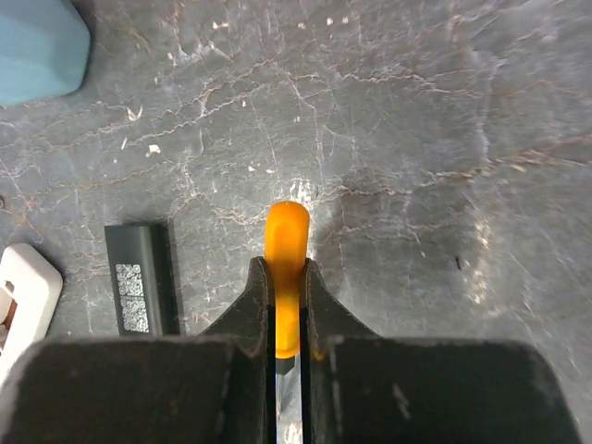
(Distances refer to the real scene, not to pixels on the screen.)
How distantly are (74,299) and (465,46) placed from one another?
0.277 meters

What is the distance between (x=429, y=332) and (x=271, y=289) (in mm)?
87

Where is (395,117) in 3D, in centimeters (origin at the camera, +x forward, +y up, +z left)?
(15.6, 4.5, -4.4)

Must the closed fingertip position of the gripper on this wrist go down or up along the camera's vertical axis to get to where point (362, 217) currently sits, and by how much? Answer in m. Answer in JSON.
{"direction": "up", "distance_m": 0.020}

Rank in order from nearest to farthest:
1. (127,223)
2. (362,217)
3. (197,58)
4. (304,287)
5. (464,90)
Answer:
(304,287) < (464,90) < (362,217) < (197,58) < (127,223)

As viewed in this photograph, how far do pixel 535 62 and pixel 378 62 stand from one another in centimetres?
5.9

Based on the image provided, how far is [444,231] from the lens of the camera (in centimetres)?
15.5

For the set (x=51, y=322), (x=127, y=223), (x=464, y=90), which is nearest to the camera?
(x=464, y=90)

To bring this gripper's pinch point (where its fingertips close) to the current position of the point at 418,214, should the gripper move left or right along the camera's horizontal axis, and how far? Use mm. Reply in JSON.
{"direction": "right", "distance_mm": 57}

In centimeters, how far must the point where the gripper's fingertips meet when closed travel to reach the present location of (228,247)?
5.9

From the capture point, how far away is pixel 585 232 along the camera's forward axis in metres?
0.137

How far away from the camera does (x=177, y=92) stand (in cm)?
19.6

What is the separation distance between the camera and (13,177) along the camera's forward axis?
257 mm

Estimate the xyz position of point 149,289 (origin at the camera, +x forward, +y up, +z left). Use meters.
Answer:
(0.203, -0.038, 0.082)

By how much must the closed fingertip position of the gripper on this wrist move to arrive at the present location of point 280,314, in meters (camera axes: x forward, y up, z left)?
(-0.002, -0.019, 0.003)

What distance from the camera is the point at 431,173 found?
0.505 ft

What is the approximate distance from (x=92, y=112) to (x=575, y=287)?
266mm

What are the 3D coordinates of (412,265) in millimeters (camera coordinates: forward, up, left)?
(162, -20, -53)

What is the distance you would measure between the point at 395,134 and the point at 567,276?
88 mm

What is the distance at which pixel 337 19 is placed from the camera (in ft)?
0.524

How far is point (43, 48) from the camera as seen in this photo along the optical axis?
180mm

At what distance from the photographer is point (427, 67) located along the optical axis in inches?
5.86

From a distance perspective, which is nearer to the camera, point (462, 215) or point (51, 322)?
point (462, 215)

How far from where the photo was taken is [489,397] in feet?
0.101

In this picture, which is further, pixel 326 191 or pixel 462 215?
pixel 326 191

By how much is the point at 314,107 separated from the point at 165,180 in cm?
9.7

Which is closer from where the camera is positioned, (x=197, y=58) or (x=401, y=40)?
(x=401, y=40)
